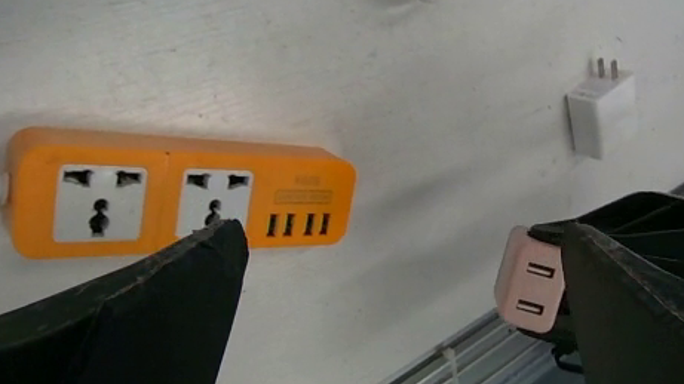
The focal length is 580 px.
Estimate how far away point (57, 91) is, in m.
0.25
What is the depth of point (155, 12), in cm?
26.7
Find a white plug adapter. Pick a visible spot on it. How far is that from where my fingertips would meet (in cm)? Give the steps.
Where the fingertips would meet: pixel (401, 235), depth ≈ 14.9 cm
White plug adapter: pixel (603, 104), depth ≈ 45.5 cm
Ahead = object depth - fingertip depth = 45.5 - 14.9 = 30.6 cm
Right of the fingertips ≈ 14.7 cm
Down from the fingertips ≈ -6.8 cm
Total distance = √(ahead² + right² + down²) = √(30.6² + 14.7² + (-6.8)²) = 34.6 cm
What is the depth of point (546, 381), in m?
0.58
